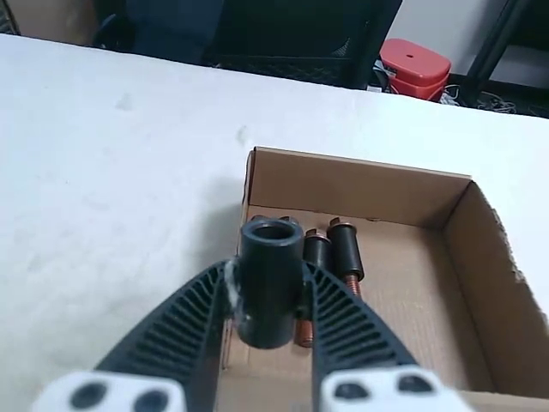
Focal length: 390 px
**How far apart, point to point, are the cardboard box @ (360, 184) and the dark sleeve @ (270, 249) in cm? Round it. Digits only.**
18

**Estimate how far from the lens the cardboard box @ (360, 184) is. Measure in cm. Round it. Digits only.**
28

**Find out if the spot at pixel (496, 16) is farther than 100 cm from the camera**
yes

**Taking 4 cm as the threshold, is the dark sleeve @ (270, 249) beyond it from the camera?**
yes

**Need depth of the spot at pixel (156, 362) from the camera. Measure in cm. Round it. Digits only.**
9

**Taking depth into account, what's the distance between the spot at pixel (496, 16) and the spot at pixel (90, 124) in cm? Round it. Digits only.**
220

